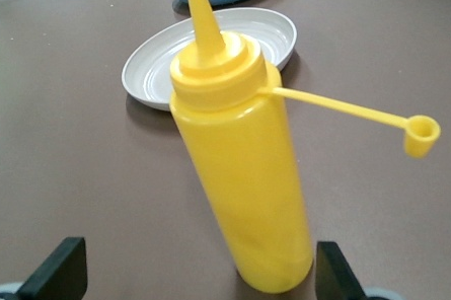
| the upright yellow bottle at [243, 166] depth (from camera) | 16.1 centimetres |
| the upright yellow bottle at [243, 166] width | 4.4 centimetres |
